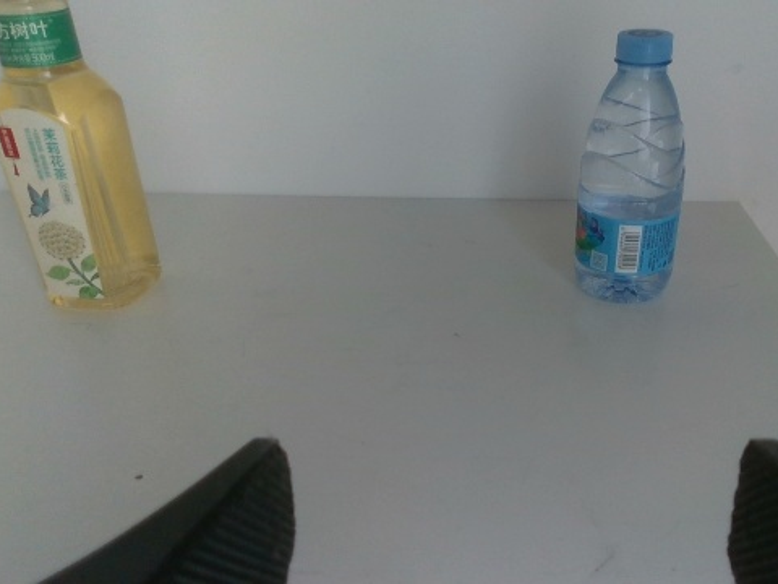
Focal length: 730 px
Q1. Suppose someone nudged the bottle near (59, 128) closer to the gripper. In the camera's view, would it shift left or right? Format: JSON
A1. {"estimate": "right"}

Q2. Which direction, left or right from the camera's perspective, does the bottle near (59, 128) travel if someone pushes it directly away from the blue cap near (642, 47)? Format: JSON
A2. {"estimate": "left"}

Q3. Where would you grab the blue cap near (642, 47), its right or left side, to pull it in toward the middle of the image? Format: JSON
A3. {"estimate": "left"}

